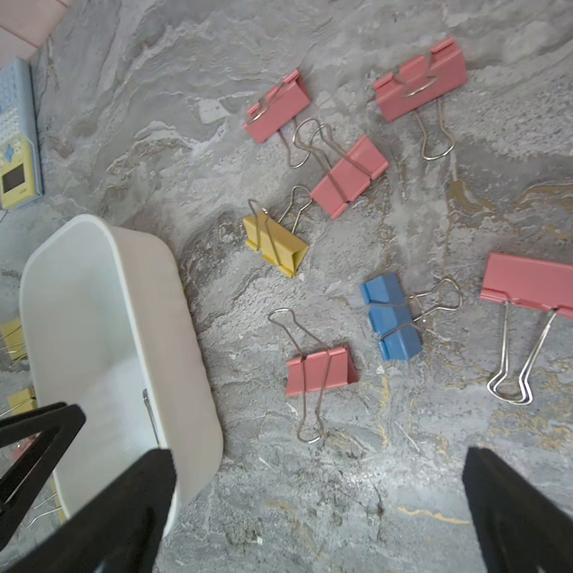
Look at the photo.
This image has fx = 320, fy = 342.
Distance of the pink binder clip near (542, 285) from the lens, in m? approx. 0.170 m
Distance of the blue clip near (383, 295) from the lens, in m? approx. 0.203 m
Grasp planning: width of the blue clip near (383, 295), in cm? approx. 2.7 cm
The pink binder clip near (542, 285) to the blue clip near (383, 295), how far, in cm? approx. 8.6 cm
